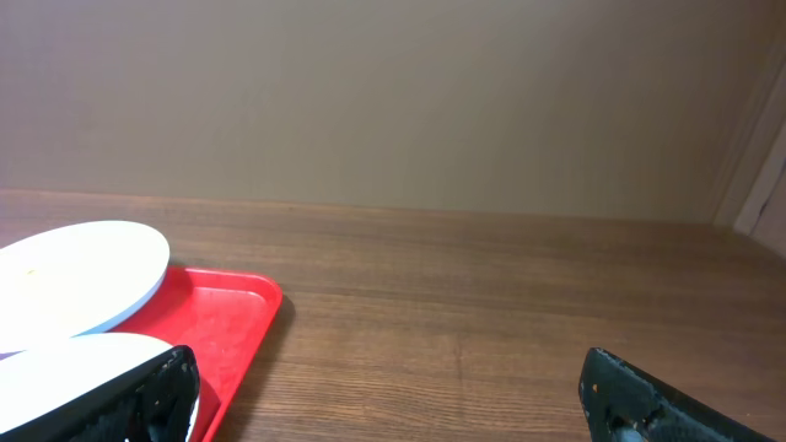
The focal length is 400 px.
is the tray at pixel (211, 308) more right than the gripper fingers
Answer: No.
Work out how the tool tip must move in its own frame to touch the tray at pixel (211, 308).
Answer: 0.176 m left, then 0.170 m down, then 0.245 m forward.
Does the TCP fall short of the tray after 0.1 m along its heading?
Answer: Yes.
